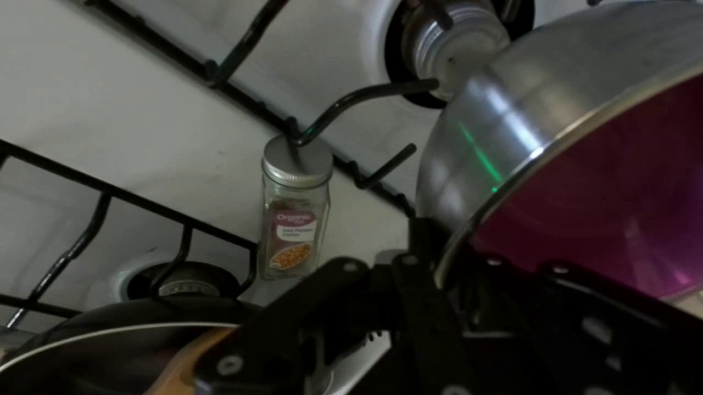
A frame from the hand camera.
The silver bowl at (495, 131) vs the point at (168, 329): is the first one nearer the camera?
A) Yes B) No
A) Yes
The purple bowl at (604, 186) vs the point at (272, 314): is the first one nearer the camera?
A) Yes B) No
B) No
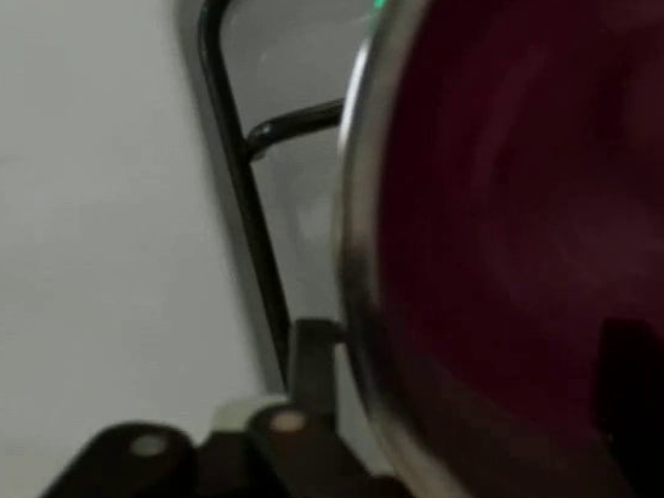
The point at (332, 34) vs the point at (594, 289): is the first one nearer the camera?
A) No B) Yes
A) No
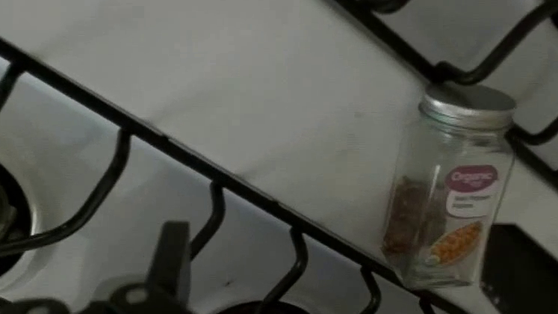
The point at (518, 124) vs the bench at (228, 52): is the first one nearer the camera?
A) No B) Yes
A) No
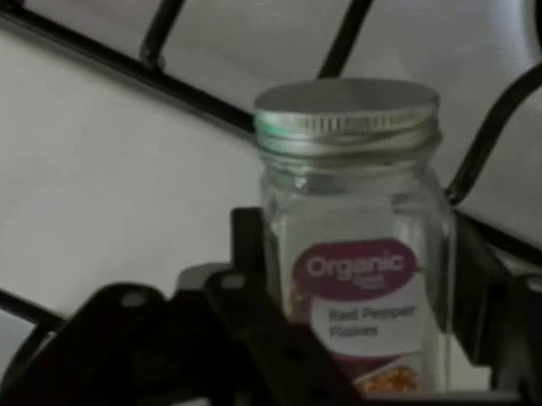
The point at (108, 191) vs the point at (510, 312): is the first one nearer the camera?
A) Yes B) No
B) No
